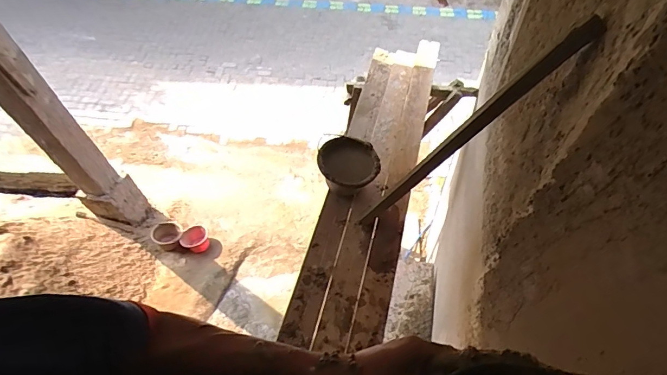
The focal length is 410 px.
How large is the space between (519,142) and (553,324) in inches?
26.42

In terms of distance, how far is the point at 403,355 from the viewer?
0.339 m

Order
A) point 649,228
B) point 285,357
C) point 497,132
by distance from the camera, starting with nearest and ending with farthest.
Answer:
point 285,357
point 649,228
point 497,132

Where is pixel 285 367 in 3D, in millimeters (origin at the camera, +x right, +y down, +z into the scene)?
(-38, 146, 332)

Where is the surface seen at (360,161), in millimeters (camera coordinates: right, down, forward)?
(116, -104, 1679)

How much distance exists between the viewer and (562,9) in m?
1.109

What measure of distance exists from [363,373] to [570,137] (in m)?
0.787

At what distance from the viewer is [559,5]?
1.143m

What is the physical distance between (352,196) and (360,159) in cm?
16.2

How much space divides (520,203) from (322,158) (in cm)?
79.3

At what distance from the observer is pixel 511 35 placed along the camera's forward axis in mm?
1781

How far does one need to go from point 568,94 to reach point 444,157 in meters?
0.367

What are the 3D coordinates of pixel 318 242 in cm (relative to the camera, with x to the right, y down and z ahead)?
(-5.4, 21.9, 163.4)

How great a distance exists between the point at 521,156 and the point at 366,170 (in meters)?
0.604

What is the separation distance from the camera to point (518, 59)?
150.0 centimetres

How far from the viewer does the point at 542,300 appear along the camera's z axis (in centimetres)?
85.7

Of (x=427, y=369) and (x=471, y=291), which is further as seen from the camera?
(x=471, y=291)

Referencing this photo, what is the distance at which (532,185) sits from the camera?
1109 mm

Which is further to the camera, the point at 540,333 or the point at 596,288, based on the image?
the point at 540,333

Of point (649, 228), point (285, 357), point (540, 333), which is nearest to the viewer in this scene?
point (285, 357)

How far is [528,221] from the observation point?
1032 millimetres

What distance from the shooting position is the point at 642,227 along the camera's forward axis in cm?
54.1

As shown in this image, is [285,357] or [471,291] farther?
[471,291]
